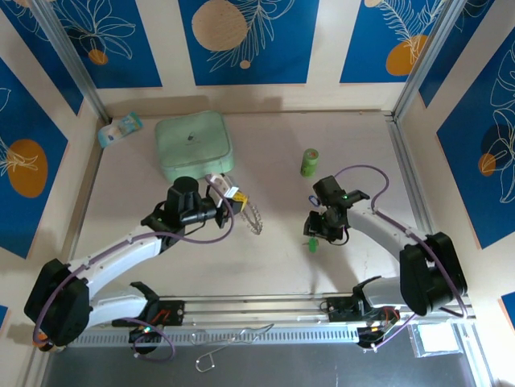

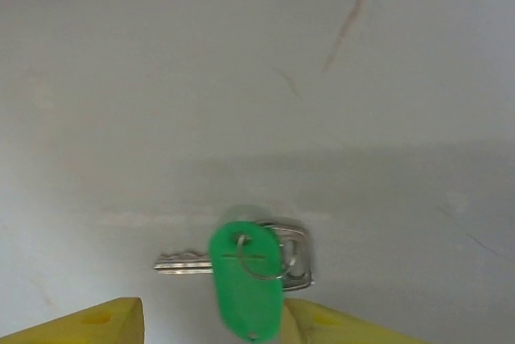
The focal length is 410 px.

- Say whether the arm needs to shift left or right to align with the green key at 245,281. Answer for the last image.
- right
